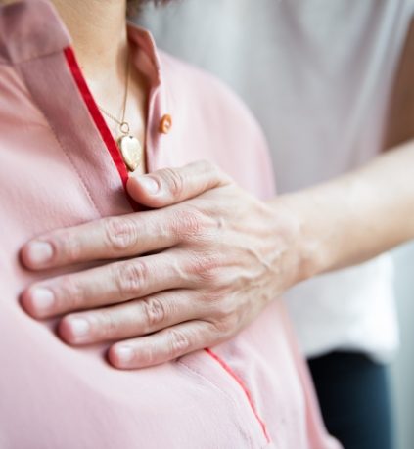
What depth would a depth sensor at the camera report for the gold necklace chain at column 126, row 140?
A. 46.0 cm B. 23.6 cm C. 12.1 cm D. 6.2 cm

A. 46.0 cm

